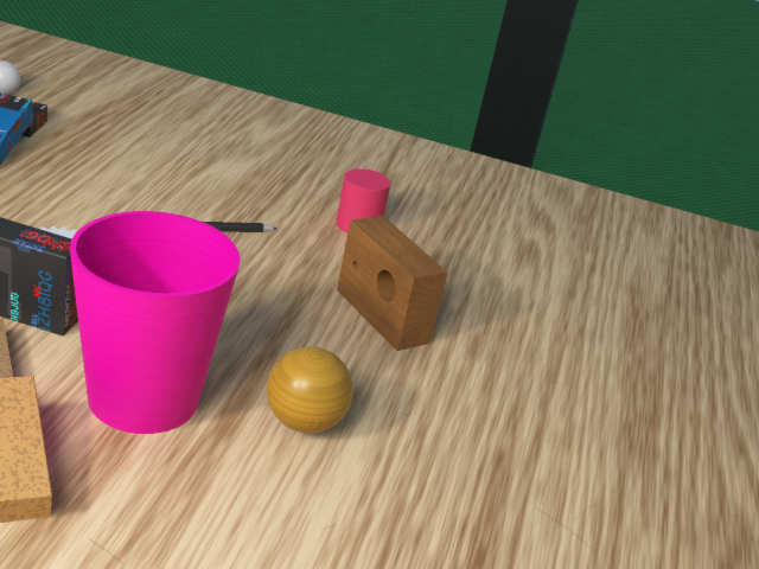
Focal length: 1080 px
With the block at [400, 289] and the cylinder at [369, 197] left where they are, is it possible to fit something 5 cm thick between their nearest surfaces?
Yep.
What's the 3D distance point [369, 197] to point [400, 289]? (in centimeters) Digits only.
14
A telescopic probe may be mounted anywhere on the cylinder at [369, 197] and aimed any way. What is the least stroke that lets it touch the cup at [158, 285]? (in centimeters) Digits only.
23
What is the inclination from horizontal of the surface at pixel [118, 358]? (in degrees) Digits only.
82
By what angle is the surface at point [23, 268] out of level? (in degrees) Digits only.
90
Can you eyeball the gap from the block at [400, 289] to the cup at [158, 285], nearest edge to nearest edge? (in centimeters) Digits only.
14
